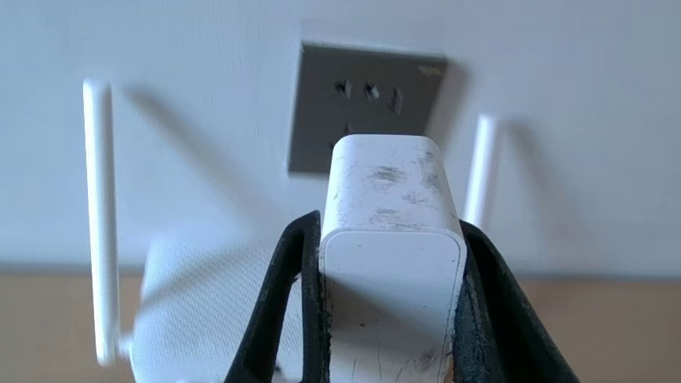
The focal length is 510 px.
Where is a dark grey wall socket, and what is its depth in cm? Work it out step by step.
Position in the image: (365, 89)
Opposite edges: (294, 107), (427, 120)
Span in pixels = sqrt((427 - 294)^2 + (120 - 107)^2) = 134 px
Actual span ≈ 8.8 cm
Distance = focal length * actual span / span in pixels = 510 * 8.8 / 134 = 33.5 cm
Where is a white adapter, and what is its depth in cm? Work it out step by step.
Position in the image: (392, 253)
Opposite edges: (322, 274), (462, 274)
Span in pixels = 462 - 322 = 140 px
Actual span ≈ 2.9 cm
Distance = focal length * actual span / span in pixels = 510 * 2.9 / 140 = 10.6 cm
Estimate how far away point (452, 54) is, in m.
0.310
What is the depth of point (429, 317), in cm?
11.0
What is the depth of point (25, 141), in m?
0.306
